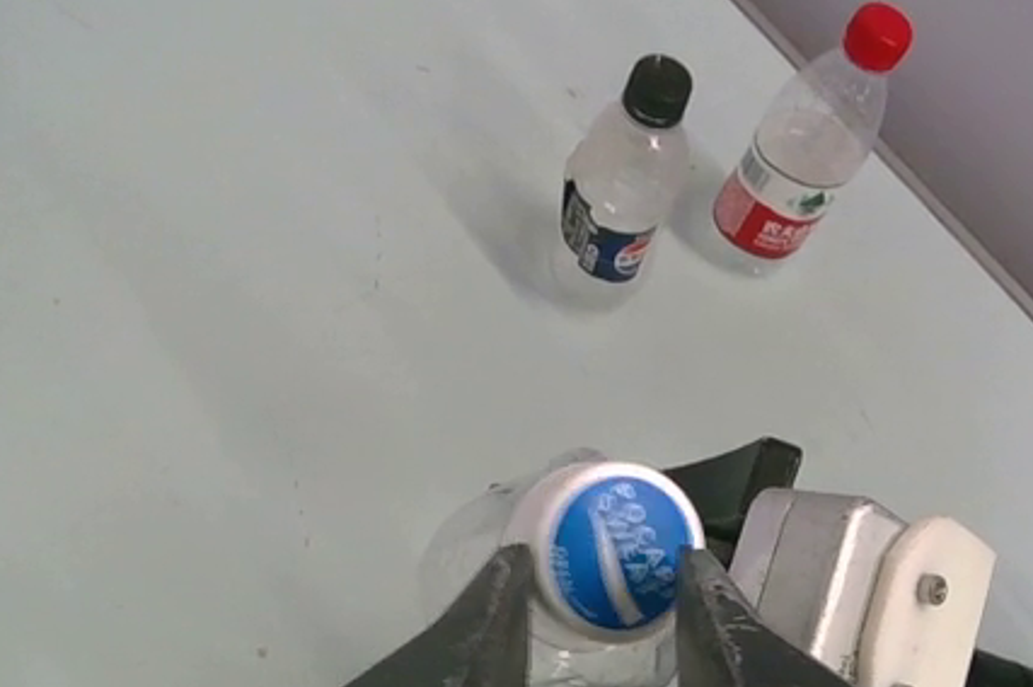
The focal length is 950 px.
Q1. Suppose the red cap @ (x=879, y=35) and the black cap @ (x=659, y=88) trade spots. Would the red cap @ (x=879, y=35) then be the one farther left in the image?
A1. yes

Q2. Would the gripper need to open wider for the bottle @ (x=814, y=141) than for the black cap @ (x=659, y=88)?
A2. yes

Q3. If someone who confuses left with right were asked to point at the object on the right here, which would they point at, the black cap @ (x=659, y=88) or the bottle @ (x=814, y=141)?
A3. the black cap

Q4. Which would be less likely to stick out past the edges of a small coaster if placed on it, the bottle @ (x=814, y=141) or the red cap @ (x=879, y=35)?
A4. the red cap

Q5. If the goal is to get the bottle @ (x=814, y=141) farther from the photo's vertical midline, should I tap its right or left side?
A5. left

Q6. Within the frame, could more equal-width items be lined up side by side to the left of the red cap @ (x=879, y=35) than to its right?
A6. yes

